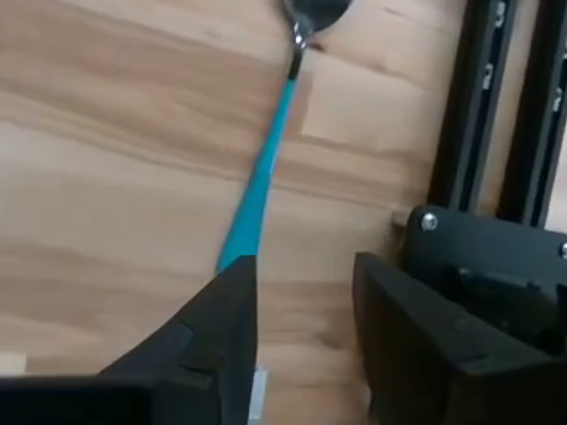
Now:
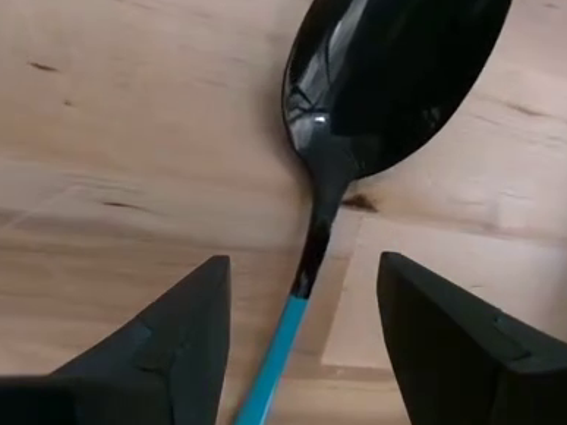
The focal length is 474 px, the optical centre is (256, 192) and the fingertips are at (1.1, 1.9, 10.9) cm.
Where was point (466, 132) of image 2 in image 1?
[364, 19]
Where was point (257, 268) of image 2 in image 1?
[267, 73]
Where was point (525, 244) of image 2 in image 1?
[400, 80]
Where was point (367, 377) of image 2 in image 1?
[327, 145]
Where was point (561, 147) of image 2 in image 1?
[412, 31]
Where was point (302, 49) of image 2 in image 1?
out of view
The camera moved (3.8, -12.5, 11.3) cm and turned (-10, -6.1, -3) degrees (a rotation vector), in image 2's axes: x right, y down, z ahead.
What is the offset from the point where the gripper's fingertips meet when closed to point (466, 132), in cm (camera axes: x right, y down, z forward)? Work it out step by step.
Match in image 1: (364, 19)
Lens distortion: small
Corrected for the turn = (364, 19) rotated by (10, 6.1, 3) degrees = (443, -82)
Shift in y = -82 − 132 = -214 px
Pixels from centre = -82 − 192 = -274 px
Depth = (focal length × move down − pixels from centre × move ahead) / shift = (474 × (-12.5) − (-274) × 11.3) / (-214) = (-5925 − (-3096.2)) / (-214) = -2828.8 / (-214) = 13.2 cm
Right of the camera = (x − centre x) × depth / focal length = (466 − 256) × 13.2 / 474 = 5.8 cm
Down from the camera = (y − centre y) × depth / focal length = (132 − 192) × 13.2 / 474 = -1.7 cm
Offset = (right, down, depth) − fingertips = (5.8, -1.7, 13.2) − (1.1, 1.9, 10.9) = (4.7, -3.6, 2.3) cm
Is that point where the fingertips would close? no
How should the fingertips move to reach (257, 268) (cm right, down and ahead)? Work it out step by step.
Match in image 1: (267, 73)
Lens distortion: small
Corrected for the turn = (267, 73) rotated by (10, 6.1, 3) degrees = (329, -19)
Shift in y = -19 − 268 = -287 px
Pixels from centre = -19 − 192 = -211 px
Depth = (focal length × move down − pixels from centre × move ahead) / shift = (474 × (-12.5) − (-211) × 11.3) / (-287) = (-5925 − (-2384.3)) / (-287) = -3540.7 / (-287) = 12.3 cm
Right of the camera = (x − centre x) × depth / focal length = (257 − 256) × 12.3 / 474 = 0.0 cm
Down from the camera = (y − centre y) × depth / focal length = (268 − 192) × 12.3 / 474 = 2.0 cm
Offset = (right, down, depth) − fingertips = (0.0, 2.0, 12.3) − (1.1, 1.9, 10.9) = (-1.1, 0.1, 1.4) cm
Is that point where the fingertips would close? maybe
